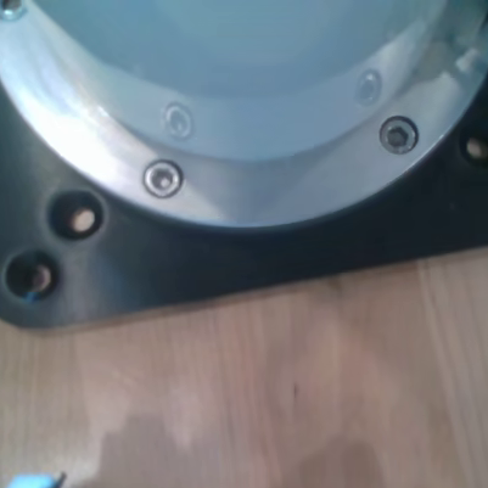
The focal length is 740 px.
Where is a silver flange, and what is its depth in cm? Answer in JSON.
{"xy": [247, 110], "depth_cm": 11.4}
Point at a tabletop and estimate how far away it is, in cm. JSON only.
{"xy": [319, 403], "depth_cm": 17.9}
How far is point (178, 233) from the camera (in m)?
0.166
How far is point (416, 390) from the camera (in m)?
0.180
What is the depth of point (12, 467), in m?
0.176
